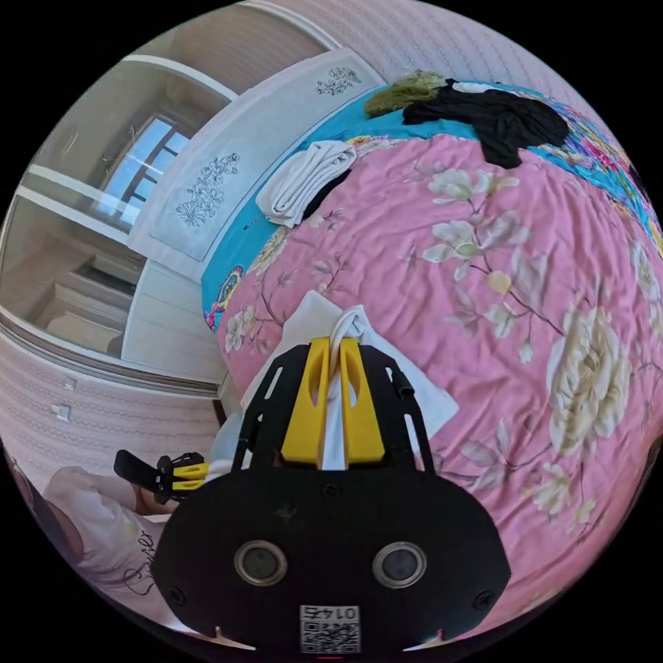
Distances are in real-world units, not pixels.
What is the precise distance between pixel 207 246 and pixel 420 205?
95.7 centimetres

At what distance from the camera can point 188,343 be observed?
3.630 feet

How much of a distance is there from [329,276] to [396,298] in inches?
5.20

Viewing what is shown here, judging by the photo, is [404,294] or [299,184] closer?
[404,294]

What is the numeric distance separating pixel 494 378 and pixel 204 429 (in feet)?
5.528

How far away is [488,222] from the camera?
195mm

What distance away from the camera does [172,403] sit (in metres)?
1.128

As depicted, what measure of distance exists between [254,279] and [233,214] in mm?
594

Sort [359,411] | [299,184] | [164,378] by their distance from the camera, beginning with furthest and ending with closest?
[164,378]
[299,184]
[359,411]

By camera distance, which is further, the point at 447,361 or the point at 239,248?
the point at 239,248

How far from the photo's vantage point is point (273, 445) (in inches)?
2.37

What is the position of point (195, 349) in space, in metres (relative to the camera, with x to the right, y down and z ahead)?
(-0.959, 0.073, 1.155)

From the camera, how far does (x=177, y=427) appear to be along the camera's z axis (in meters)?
1.010

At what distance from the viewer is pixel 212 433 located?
4.054 feet

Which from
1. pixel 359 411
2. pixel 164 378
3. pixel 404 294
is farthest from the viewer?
pixel 164 378

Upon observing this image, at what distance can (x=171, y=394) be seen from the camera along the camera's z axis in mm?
1179

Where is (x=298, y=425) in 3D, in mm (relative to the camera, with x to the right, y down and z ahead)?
(-13, 32, 68)

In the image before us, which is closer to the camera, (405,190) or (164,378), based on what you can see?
(405,190)

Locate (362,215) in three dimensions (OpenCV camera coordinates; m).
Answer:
(0.056, -0.236, 0.327)

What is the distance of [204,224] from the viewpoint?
2.343ft

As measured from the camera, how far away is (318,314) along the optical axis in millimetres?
305

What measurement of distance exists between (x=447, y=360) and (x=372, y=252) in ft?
0.658

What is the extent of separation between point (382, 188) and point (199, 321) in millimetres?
1245
